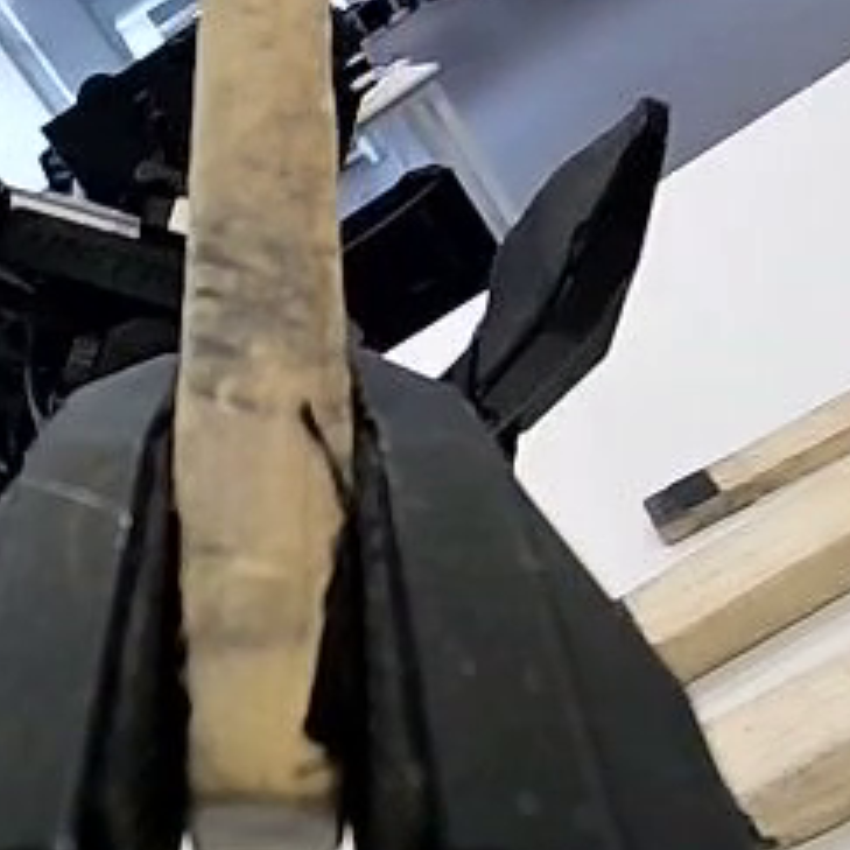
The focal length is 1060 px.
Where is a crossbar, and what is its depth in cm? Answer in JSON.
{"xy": [264, 82], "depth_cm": 9.6}
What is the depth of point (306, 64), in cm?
9.8
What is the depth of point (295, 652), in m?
0.070
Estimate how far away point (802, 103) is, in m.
0.773
